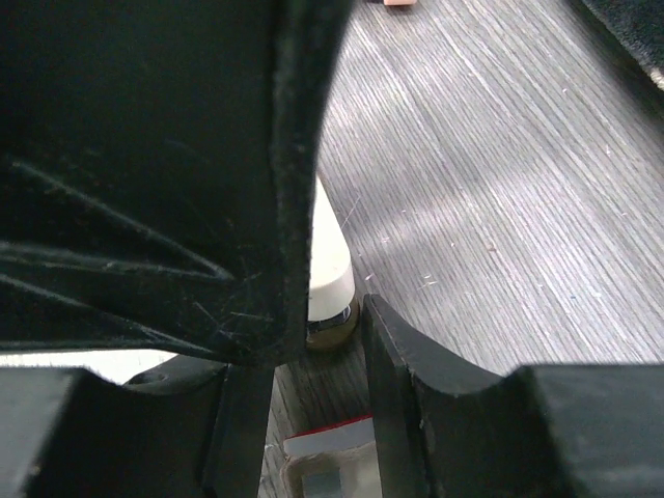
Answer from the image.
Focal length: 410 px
Input: The point at [239, 464] or the point at [455, 210], farther from camera?
Options: the point at [455, 210] | the point at [239, 464]
Output: the point at [455, 210]
Input: The point at [343, 452] or the point at [383, 418], farther from camera?
Options: the point at [383, 418] | the point at [343, 452]
Output: the point at [343, 452]
Input: The point at [103, 76] or the point at [598, 92], farther from camera?
Options: the point at [598, 92] | the point at [103, 76]
Output: the point at [598, 92]
